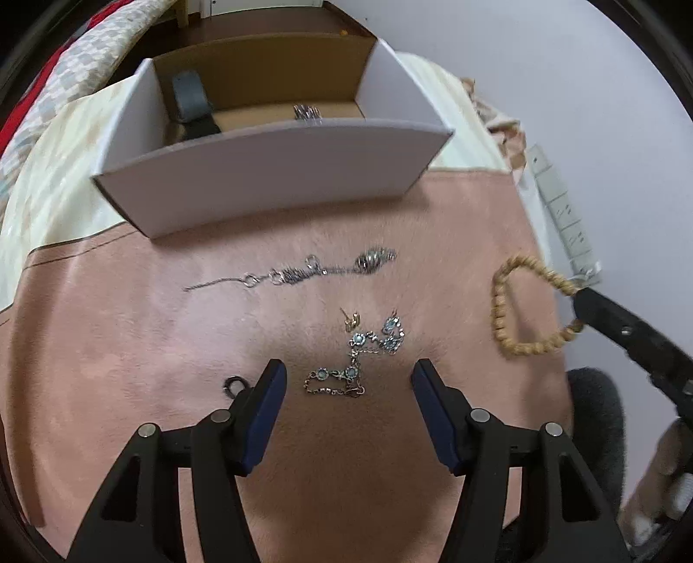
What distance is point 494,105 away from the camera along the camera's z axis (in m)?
0.621

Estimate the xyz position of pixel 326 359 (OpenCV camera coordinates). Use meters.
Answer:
(-0.012, 0.036, 0.143)

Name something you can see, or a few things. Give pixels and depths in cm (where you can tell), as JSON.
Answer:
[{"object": "dark ring", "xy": [234, 384]}, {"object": "white cardboard box", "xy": [269, 182], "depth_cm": 12.5}, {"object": "silver necklace", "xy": [303, 273]}, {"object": "blue-stone chain", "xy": [351, 372]}, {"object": "blanket", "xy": [130, 347], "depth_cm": 11.5}, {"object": "small gold earring", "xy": [352, 319], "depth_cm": 15.2}]

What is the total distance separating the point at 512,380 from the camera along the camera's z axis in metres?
0.170

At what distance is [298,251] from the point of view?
15.4 centimetres

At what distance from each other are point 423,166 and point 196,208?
0.135 m

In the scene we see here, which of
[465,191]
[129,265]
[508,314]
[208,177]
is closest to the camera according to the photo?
[208,177]

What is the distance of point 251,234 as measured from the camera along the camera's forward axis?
150mm

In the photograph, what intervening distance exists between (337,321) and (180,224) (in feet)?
0.363

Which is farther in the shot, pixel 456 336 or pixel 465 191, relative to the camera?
pixel 465 191

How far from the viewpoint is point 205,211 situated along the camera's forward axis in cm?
13.0

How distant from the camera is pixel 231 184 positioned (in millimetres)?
116

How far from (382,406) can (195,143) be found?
16.1 centimetres

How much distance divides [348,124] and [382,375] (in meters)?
0.132

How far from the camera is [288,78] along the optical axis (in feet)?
0.515

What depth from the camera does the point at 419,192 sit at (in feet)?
0.617

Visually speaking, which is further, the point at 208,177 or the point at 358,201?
the point at 358,201

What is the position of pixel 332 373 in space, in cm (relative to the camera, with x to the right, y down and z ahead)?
(-0.9, 4.4, 14.2)
